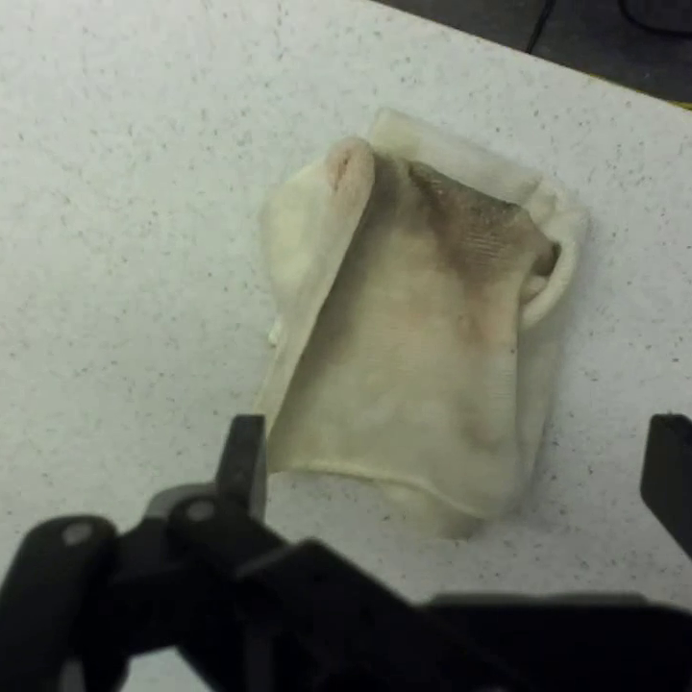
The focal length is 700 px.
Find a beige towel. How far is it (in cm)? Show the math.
Position in the image: (422, 236)
Edge pixels: (369, 479), (442, 134)
Size in pixels = √((442 − 369)² + (479 − 134)²) = 353 px
Real size ≈ 15.3 cm
Depth = focal length × real size / size in pixels = 700 × 15.3 / 353 = 30.3 cm
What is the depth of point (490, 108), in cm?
29.2
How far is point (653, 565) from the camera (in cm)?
34.3
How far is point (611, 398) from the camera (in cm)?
32.2
